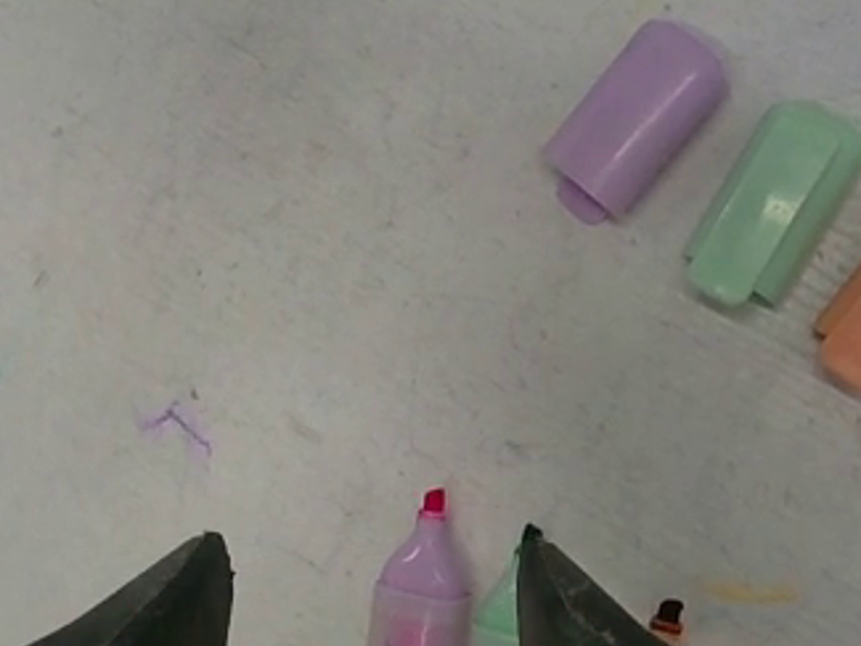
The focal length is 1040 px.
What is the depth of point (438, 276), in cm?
26.5
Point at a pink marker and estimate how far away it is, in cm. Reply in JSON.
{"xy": [422, 604], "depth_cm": 25.1}
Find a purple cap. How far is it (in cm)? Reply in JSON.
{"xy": [663, 88], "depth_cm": 22.5}
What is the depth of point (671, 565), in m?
0.24
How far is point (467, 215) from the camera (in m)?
0.26
